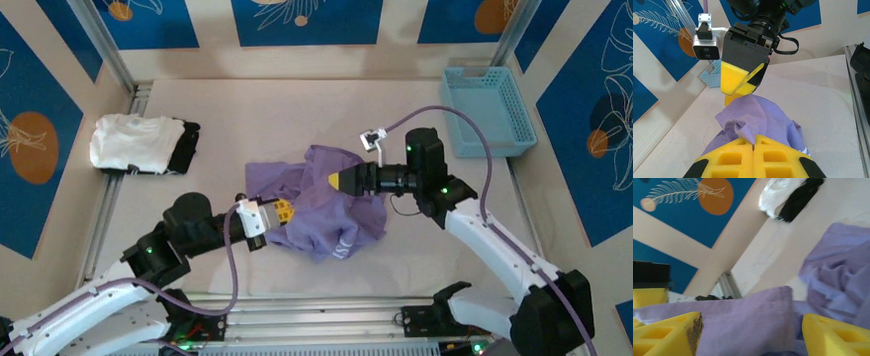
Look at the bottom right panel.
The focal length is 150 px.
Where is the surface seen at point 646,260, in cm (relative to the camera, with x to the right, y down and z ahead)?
(-47.6, -2.8, 65.6)

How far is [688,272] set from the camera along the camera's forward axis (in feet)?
2.445

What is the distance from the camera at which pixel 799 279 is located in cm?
39.0

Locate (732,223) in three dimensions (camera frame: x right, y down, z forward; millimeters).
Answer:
(-89, -216, 720)

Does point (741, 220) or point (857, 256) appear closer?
point (857, 256)

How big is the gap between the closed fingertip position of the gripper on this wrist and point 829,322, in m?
0.044

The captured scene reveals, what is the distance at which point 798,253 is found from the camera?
0.438 metres

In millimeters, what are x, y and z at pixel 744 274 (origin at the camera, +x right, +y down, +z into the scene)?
(-26, 31, 629)

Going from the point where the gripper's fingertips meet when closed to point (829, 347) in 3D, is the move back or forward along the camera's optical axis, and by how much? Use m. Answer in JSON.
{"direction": "back", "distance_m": 0.030}

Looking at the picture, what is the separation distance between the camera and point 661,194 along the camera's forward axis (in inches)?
22.74

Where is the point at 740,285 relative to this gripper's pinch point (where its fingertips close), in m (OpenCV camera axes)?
(-0.046, 0.044, 0.522)

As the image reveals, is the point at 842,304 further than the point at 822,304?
No

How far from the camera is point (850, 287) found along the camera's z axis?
0.796 ft

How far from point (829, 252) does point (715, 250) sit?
54.5 cm

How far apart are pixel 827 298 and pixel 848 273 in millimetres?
58

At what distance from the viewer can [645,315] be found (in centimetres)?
14.1

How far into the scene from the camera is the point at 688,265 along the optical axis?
2.391ft

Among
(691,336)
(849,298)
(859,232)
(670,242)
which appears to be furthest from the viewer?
(670,242)

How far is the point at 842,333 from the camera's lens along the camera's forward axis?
71mm

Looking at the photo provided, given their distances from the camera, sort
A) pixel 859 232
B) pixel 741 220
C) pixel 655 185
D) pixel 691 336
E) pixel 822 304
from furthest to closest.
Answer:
pixel 741 220
pixel 655 185
pixel 859 232
pixel 822 304
pixel 691 336

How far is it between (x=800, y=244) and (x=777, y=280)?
5.10 inches

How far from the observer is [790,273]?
1.401 feet

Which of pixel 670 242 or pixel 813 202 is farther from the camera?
pixel 670 242

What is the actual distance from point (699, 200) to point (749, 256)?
328 millimetres

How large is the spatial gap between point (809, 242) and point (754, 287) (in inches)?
9.39

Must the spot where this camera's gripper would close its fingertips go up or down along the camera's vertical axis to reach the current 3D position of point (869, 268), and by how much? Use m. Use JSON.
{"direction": "up", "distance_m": 0.031}

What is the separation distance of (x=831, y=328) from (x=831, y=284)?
233mm
